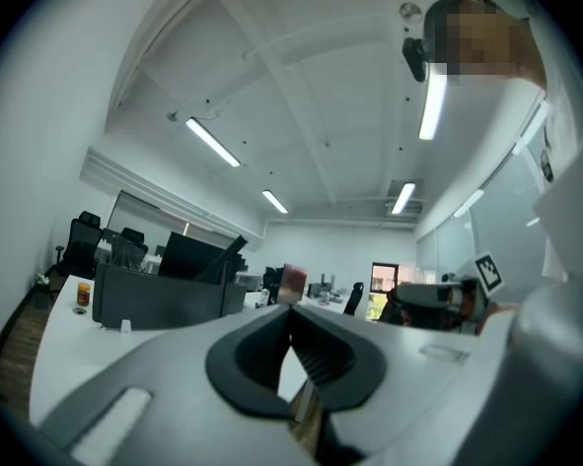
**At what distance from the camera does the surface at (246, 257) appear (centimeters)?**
514.7 cm

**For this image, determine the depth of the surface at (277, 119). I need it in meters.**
2.321 m

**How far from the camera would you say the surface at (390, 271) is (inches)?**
157.6 in

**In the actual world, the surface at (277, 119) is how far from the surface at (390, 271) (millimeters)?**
4881 mm

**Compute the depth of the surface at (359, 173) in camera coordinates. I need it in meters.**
3.397 m

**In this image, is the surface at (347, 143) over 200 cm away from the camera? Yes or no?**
Yes

